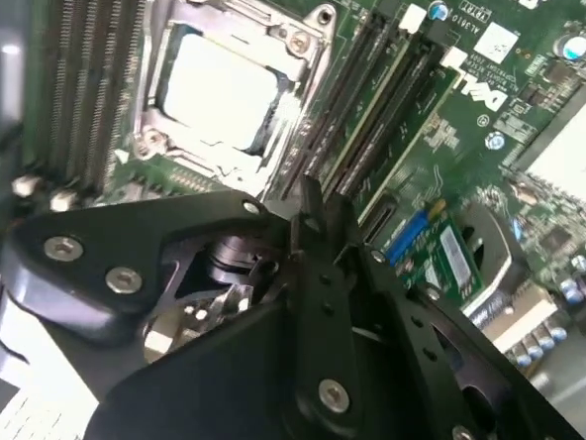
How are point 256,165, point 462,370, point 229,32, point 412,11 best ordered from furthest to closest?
point 256,165, point 229,32, point 412,11, point 462,370

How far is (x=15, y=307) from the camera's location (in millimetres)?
71

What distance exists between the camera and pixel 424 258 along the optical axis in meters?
0.18

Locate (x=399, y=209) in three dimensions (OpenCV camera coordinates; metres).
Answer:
(0.055, -0.005, 0.202)

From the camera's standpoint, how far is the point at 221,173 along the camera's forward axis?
0.651ft

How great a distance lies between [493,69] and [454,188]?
56 millimetres

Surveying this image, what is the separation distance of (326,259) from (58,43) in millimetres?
159

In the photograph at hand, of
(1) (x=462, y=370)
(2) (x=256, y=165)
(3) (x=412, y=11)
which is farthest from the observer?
(2) (x=256, y=165)

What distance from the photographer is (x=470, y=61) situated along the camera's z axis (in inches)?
6.38

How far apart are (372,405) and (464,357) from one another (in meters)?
0.04

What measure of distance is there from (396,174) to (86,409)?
0.532 feet

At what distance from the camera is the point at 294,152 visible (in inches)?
7.48

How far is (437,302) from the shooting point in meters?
0.12

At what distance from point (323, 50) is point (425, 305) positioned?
0.363 ft

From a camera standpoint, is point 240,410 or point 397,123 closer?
point 240,410

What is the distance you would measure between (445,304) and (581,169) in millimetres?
106

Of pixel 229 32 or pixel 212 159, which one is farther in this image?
pixel 212 159

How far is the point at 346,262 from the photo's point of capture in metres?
0.13

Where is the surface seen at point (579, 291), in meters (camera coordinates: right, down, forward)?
(0.152, 0.038, 0.205)

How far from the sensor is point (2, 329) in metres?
0.08

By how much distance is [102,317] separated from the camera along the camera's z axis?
0.07m

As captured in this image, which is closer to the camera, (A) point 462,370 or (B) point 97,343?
(B) point 97,343

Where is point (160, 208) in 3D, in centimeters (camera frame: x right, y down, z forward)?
(-3.3, -0.3, 9.7)
